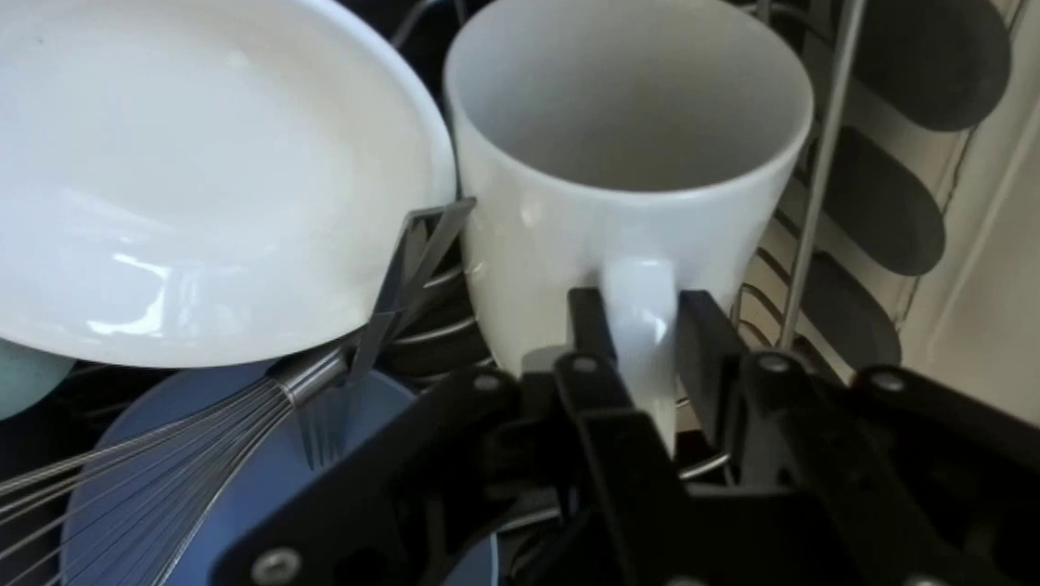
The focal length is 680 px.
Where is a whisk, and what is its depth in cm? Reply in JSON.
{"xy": [201, 447], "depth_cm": 24.6}
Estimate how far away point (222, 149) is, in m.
0.181
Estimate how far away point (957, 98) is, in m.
0.168
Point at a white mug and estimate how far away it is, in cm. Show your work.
Location: (526, 242)
Opposite edges: (450, 117), (754, 250)
Apparent size = sqrt((754 - 450)**2 + (250 - 117)**2) = 332 px
Physical size ~ 8.5 cm
Distance = focal length * physical size / apparent size = 680 * 8.5 / 332 = 17.4 cm
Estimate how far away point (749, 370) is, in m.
0.126
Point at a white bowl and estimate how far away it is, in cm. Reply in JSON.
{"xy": [155, 149], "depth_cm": 17.7}
